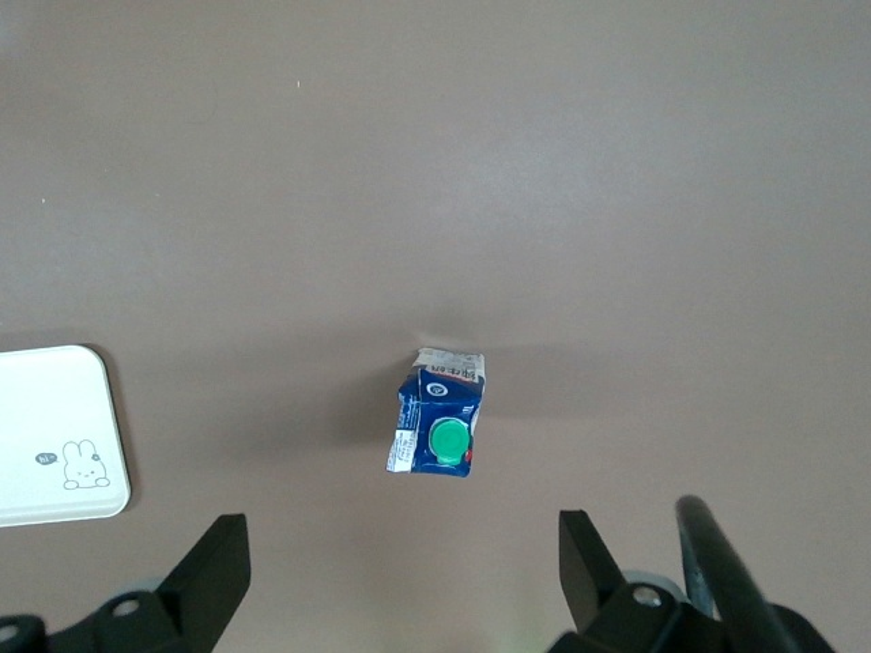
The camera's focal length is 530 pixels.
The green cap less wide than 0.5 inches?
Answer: no
